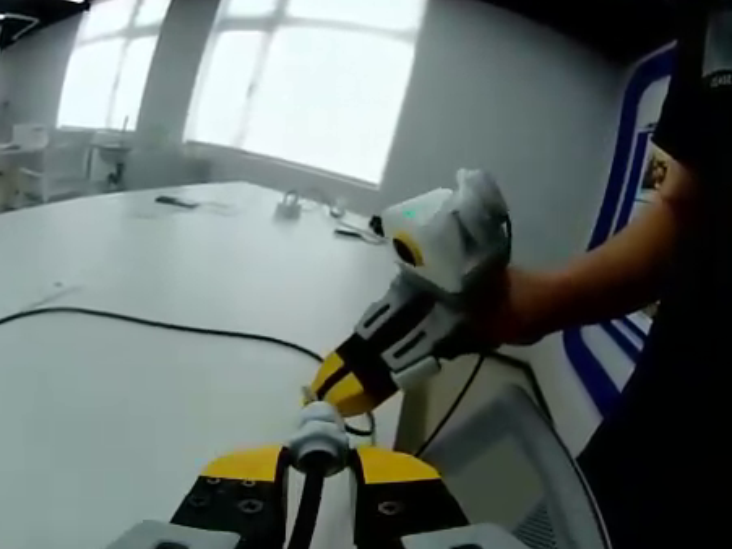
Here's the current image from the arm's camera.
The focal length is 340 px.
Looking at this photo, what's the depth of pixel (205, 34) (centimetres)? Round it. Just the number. 220
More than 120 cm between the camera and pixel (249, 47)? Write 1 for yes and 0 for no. 1
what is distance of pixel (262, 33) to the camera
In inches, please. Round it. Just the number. 84
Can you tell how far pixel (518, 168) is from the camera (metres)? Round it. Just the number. 2.02
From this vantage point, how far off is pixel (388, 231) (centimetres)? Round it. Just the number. 24
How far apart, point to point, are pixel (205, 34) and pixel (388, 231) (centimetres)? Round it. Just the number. 314
